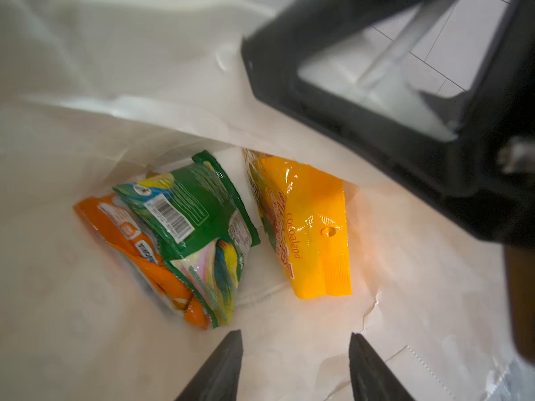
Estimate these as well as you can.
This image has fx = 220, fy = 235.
**Which direction would be a mistaken instruction for sliding from the green packet @ (x=194, y=215) over to the yellow-orange packet @ (x=308, y=226) in this image, right or left?**
left

**If the picture were mirrored vertically, on which side of the green packet @ (x=194, y=215) would the yellow-orange packet @ (x=308, y=226) show up, right or left?**
right

**Judging by the camera image, is 'the gripper is not to the left of the orange packet @ (x=124, y=226)' true or false?**
true

**Is the claim 'the orange packet @ (x=124, y=226) is not on the left side of the photo' correct?**
no

